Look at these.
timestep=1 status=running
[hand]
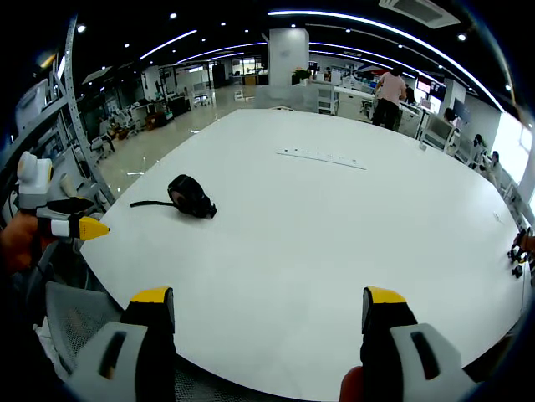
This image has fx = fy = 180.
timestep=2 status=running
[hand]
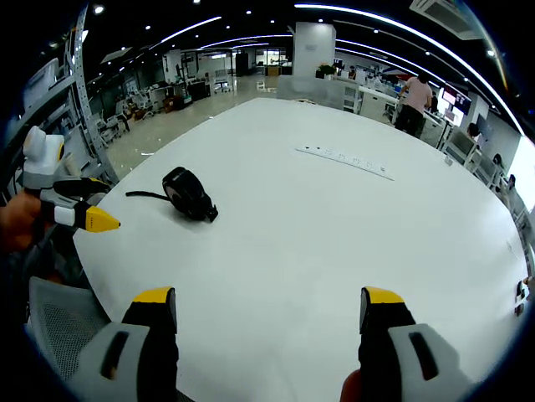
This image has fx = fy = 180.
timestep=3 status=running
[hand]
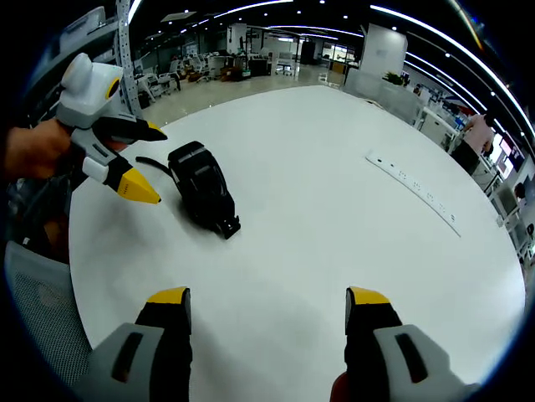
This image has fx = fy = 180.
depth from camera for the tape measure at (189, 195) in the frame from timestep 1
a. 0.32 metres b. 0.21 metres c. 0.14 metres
a
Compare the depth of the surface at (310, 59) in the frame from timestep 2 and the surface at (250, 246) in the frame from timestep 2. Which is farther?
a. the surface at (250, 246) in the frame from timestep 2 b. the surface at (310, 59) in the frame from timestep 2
b
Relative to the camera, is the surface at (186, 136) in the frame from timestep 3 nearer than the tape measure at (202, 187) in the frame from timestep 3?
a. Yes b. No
b
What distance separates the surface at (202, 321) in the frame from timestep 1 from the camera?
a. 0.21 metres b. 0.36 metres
a
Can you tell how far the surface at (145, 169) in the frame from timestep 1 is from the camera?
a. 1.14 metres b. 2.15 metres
b
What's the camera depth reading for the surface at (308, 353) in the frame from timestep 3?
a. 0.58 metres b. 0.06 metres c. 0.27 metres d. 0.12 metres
d
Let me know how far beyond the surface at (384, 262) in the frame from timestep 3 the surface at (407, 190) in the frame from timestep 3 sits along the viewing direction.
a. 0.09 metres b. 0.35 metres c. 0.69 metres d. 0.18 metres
a
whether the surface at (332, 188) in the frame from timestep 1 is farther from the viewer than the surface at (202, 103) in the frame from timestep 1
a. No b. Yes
a
